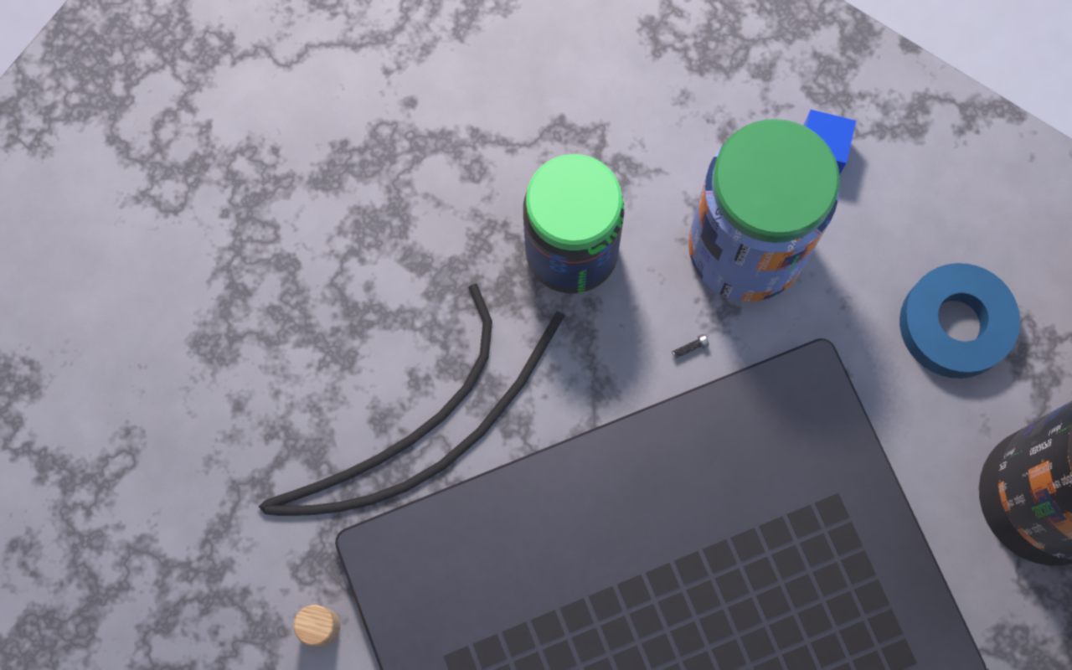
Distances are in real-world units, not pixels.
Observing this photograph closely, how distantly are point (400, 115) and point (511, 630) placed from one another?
35.1cm

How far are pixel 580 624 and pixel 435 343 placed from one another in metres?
0.202

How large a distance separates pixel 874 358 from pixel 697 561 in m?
0.178

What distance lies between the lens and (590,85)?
3.075ft

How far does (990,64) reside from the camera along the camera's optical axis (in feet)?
5.344

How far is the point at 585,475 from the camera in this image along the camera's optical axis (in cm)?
85.9

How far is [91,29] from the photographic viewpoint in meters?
0.953

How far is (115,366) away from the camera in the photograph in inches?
35.13

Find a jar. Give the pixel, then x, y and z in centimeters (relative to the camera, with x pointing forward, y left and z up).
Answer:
[573, 223], at (80.5, -2.2, 6.5)

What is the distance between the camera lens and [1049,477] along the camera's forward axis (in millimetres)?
742

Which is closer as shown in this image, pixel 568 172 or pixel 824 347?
pixel 568 172

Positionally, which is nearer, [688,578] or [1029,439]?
[1029,439]

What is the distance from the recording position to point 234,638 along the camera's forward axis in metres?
0.848

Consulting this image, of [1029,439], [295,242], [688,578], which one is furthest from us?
[295,242]

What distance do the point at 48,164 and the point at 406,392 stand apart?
0.959ft

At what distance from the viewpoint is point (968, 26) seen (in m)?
1.642

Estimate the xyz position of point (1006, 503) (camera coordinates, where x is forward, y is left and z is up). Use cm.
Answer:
(81.6, -27.9, -10.0)

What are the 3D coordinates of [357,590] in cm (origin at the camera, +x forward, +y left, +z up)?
(84.3, 11.0, -15.6)
